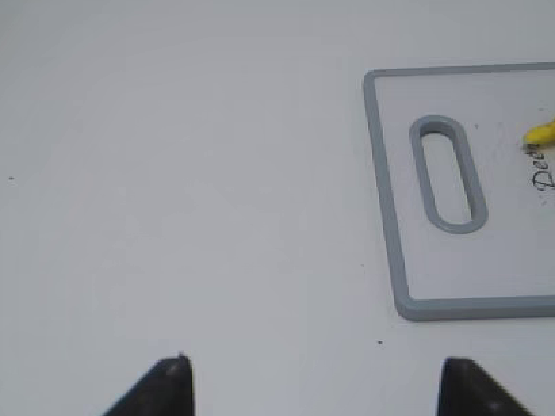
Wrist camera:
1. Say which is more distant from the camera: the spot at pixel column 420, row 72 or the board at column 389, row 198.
The spot at pixel column 420, row 72
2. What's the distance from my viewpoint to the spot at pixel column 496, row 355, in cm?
About 36.7 centimetres
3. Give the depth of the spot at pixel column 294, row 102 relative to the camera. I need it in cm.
About 51.7 centimetres
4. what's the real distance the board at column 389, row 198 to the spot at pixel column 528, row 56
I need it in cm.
About 20.1 centimetres
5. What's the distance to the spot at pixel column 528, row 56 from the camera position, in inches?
About 21.3 inches
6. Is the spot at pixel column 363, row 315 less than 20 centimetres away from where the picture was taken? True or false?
False
